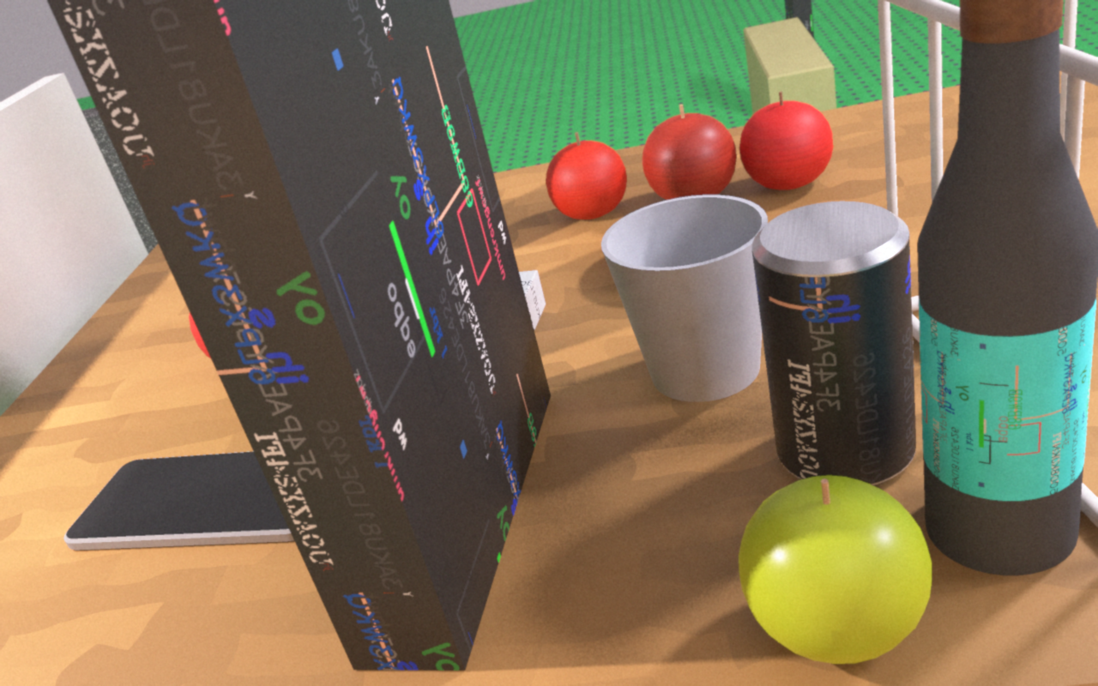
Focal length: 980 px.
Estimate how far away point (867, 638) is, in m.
0.349
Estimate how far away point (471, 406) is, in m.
0.451
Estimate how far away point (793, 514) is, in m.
0.363
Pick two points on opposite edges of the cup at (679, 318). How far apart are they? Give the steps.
Actual size ≈ 11.7 cm
Edge pixels: (676, 399), (686, 197)
Size in the image = √((686 - 676)² + (399 - 197)²) = 202 px
